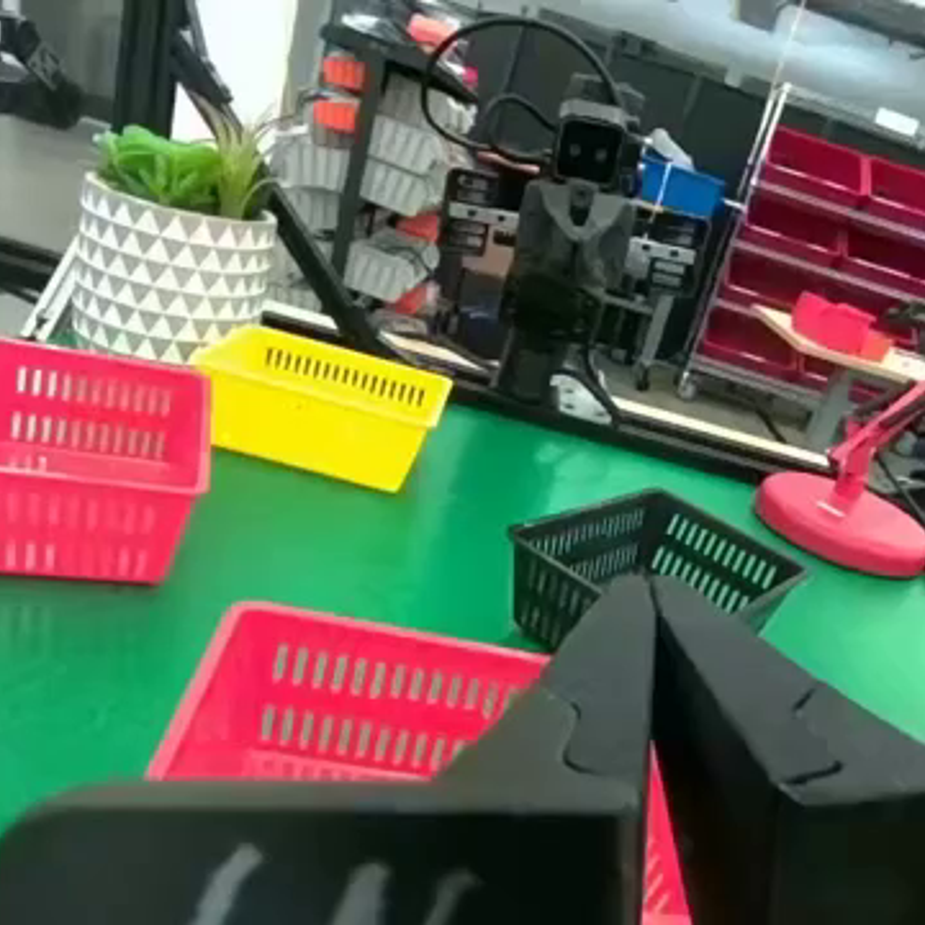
Is the right half of the image free of the yellow basket near (322, 409)?
Answer: yes
Which vertical line of a 3x3 composition grid lies farther from the yellow basket near (322, 409): right or left?
Answer: right
